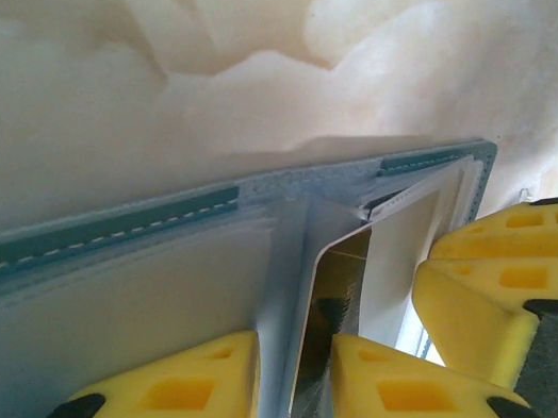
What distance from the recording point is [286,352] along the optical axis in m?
0.109

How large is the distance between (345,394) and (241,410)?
0.018 metres

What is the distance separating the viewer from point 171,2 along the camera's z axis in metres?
0.060

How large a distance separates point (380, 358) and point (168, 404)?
39mm

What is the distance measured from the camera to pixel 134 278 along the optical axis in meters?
0.076

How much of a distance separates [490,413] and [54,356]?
0.070m

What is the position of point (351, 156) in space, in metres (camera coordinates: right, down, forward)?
(0.017, -0.012, 0.098)

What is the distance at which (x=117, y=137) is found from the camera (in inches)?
2.53

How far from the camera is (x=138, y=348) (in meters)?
0.082

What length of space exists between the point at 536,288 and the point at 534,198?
0.117 m

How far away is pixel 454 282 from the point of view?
10.1cm

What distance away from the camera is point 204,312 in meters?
0.089

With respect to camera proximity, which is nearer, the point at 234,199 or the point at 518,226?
the point at 234,199

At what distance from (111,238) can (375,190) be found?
62 mm

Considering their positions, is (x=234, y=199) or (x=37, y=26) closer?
(x=37, y=26)

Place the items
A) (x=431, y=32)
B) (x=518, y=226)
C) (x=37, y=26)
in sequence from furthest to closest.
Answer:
(x=518, y=226)
(x=431, y=32)
(x=37, y=26)

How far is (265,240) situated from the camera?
0.090 metres

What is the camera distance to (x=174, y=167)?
0.236ft

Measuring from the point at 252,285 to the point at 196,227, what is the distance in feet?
0.070

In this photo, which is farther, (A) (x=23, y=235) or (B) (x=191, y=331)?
(B) (x=191, y=331)

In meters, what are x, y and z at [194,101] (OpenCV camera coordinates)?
(-0.014, -0.018, 0.069)

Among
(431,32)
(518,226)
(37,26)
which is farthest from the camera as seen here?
(518,226)

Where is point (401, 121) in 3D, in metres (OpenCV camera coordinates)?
(0.031, -0.022, 0.104)
